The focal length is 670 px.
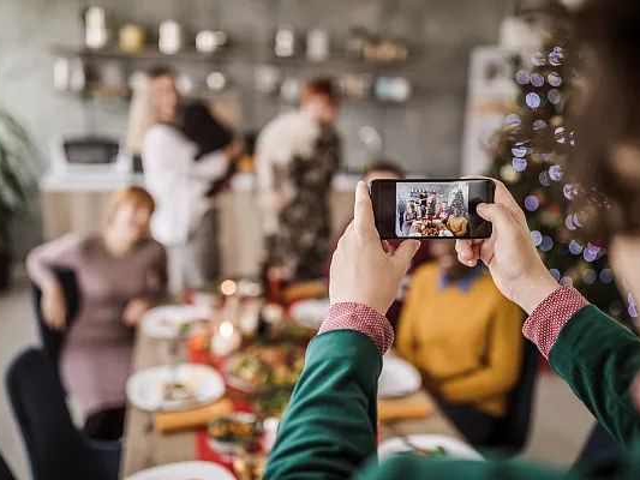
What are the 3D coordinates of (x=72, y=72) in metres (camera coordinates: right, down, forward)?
(-2.00, -1.35, 5.45)

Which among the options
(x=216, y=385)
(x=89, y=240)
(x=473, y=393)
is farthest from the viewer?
(x=89, y=240)

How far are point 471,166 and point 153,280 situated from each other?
4.13m

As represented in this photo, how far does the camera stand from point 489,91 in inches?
234

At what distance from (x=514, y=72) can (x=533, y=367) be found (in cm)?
156

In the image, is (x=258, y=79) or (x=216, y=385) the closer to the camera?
(x=216, y=385)

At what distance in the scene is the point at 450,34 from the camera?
6.12 m

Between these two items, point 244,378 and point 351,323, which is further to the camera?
point 244,378

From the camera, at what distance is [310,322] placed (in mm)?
2457

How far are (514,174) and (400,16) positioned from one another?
319 centimetres

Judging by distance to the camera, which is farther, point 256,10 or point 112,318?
point 256,10

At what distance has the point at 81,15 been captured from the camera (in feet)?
17.8

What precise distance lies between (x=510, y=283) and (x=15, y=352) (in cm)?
377

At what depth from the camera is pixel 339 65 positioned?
5.98 metres

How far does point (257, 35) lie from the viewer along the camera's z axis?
19.0 ft

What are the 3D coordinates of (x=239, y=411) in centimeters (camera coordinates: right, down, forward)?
(-21, 45, 177)

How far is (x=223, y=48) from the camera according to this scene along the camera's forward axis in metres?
5.67

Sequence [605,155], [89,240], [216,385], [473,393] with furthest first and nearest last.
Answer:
[89,240] → [473,393] → [216,385] → [605,155]

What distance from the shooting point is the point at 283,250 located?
12.7ft

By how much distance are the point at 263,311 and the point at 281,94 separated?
12.4 feet

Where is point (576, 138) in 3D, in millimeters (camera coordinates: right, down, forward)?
(192, -76, 501)

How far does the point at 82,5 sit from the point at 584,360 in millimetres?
5568

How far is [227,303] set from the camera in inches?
94.2
